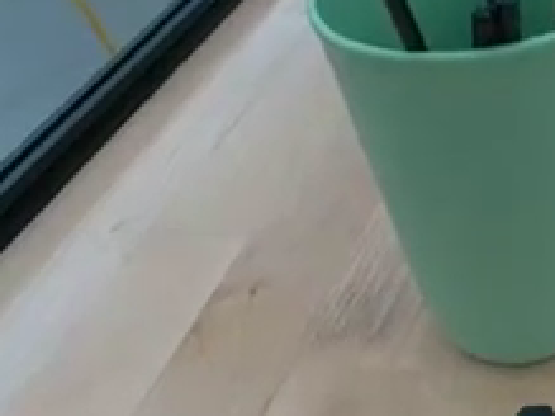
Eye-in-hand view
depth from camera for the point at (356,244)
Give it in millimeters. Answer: 336 millimeters or so.
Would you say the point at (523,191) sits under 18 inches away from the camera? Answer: Yep
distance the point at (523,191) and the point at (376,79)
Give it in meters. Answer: Approximately 0.049 meters.
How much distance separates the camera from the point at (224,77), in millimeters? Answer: I'd estimate 478 millimeters.
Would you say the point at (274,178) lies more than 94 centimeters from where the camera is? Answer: Nope
